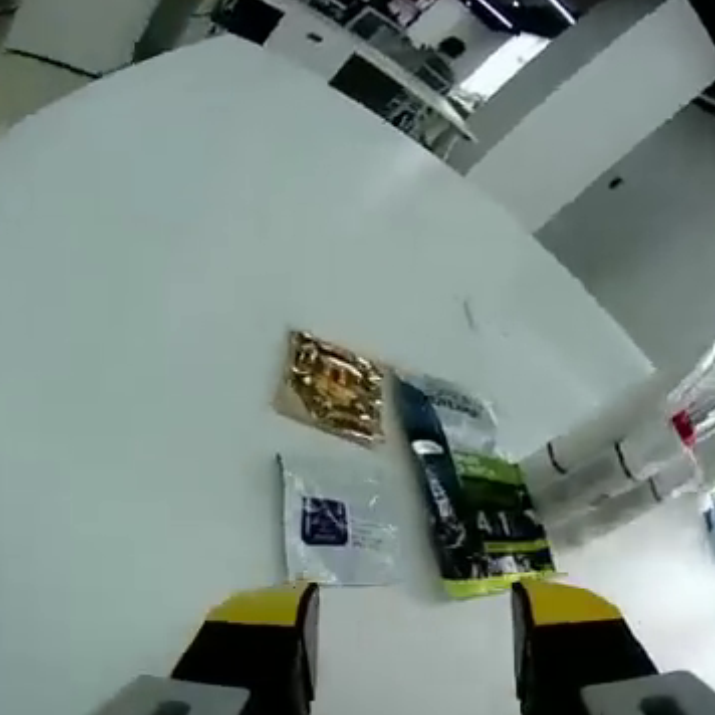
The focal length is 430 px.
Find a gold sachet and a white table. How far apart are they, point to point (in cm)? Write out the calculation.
Gold sachet: at (332, 382), depth ≈ 23.8 cm
White table: at (71, 342), depth ≈ 14.0 cm
Offset across the image ≈ 10.5 cm
Depth offset = 23.8 - 14.0 = 9.8 cm
Total distance = √(offset across the image² + depth offset²) = √(10.5² + 9.8²) = 14.4 cm
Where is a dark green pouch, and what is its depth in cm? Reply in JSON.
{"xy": [470, 501], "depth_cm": 25.3}
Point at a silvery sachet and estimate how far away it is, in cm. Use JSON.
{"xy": [338, 525], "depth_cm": 19.0}
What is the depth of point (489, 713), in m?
0.172
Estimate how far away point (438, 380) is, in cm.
31.3
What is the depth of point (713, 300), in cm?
213.8
